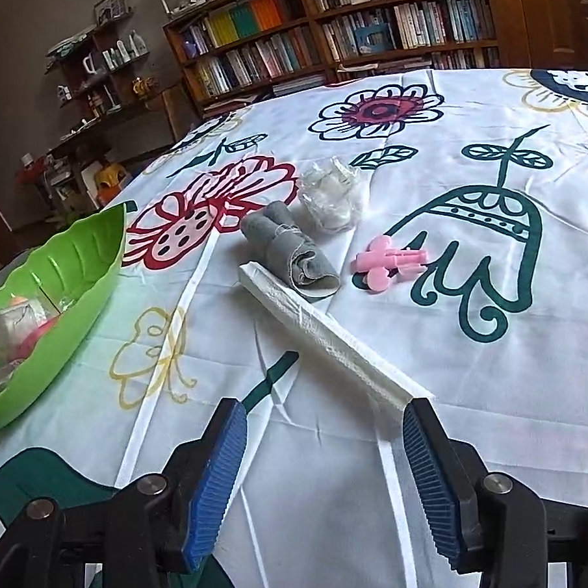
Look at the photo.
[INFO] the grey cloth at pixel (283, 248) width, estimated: 1.1 inches.
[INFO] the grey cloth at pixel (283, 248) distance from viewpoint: 8.6 inches.
